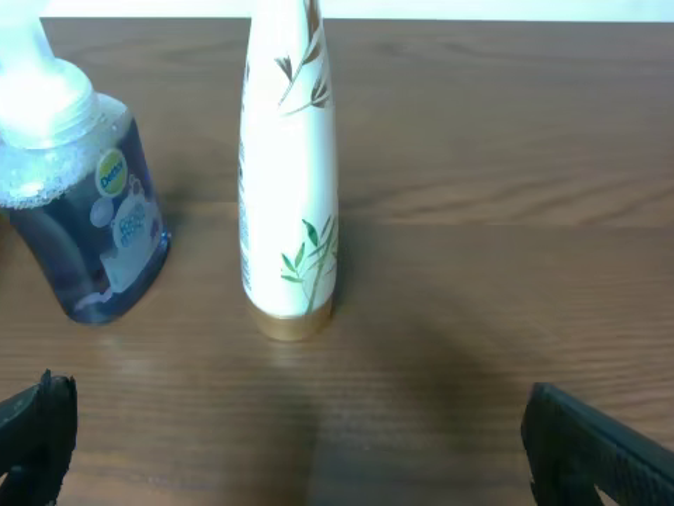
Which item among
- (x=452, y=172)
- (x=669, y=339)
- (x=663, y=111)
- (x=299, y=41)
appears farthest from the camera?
(x=663, y=111)

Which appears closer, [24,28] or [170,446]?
[24,28]

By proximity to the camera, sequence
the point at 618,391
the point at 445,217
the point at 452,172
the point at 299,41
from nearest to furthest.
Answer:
the point at 299,41, the point at 618,391, the point at 445,217, the point at 452,172

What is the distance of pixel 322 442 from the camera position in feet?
0.697

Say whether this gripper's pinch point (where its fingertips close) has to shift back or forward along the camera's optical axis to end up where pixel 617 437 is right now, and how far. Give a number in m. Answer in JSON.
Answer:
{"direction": "back", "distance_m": 0.021}

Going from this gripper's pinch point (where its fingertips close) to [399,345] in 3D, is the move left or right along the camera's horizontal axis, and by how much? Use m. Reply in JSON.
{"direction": "right", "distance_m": 0.042}

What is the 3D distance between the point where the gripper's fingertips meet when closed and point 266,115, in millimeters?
108

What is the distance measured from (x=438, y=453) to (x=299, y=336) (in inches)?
3.46

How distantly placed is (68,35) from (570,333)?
1.859 ft

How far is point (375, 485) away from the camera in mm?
202

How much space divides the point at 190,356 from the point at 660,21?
65.4 centimetres

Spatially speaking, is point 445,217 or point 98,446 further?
point 445,217

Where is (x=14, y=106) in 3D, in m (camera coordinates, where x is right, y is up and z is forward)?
(-0.128, 0.058, 0.169)

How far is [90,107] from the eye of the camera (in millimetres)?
189

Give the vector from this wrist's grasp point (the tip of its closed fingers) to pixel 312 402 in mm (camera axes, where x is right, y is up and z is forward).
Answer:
(-4, -39, 130)

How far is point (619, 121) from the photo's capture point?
41.5cm

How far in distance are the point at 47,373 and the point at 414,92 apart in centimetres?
37.1

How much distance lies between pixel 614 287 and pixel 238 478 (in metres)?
0.241

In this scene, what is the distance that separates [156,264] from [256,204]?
0.371ft

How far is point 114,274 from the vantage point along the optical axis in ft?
0.756

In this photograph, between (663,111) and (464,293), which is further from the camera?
(663,111)

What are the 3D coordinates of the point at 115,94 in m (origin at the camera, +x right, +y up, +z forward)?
(-0.206, 0.148, 0.406)

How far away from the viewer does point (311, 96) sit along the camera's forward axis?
6.18 inches

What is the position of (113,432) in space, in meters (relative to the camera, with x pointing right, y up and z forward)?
(-0.106, -0.085, 0.207)

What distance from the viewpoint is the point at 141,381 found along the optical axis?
0.224m

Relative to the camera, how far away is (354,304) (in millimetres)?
266

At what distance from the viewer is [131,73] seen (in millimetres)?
434
